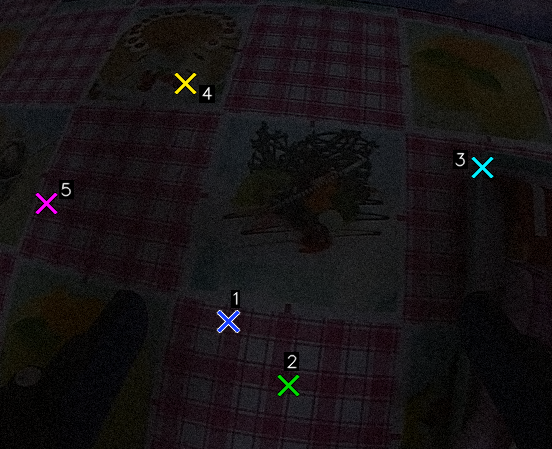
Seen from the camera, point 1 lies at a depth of 0.207 m.
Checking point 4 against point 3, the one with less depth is point 3.
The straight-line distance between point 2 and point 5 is 0.200 m.
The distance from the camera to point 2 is 0.192 m.
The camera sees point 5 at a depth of 0.242 m.
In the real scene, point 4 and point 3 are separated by 0.212 m, point to point.
